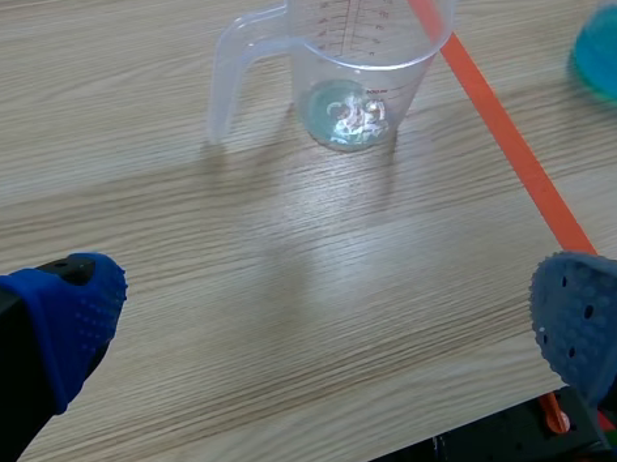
[request] In this image, which is closer: the spot at pixel (300, 76) or the spot at pixel (556, 149)?
[reply] The spot at pixel (300, 76), I think.
[request] Along the viewing direction, how far away is the spot at pixel (32, 304)? Use centimetres. Round it.
[reply] 8 cm from the camera.
[request] Distance from the spot at pixel (175, 403) to the spot at pixel (32, 304)? Use centimetres. Round it.
[reply] Just about 19 cm.
[request] Depth estimate for the spot at pixel (300, 102), please. Use centimetres. Round it.
[reply] Approximately 32 cm.
[request] need distance the spot at pixel (109, 99) to the spot at pixel (375, 35)
Use centimetres. Round it.
[reply] roughly 18 cm
[request] Calculate the distance from the spot at pixel (300, 102) to the spot at pixel (300, 76). Use centimetres. Round it.
[reply] It comes to 3 cm.
[request] I'd like the distance from the camera to the spot at pixel (175, 403). Use centimetres. Round it.
[reply] I'd say 26 cm.
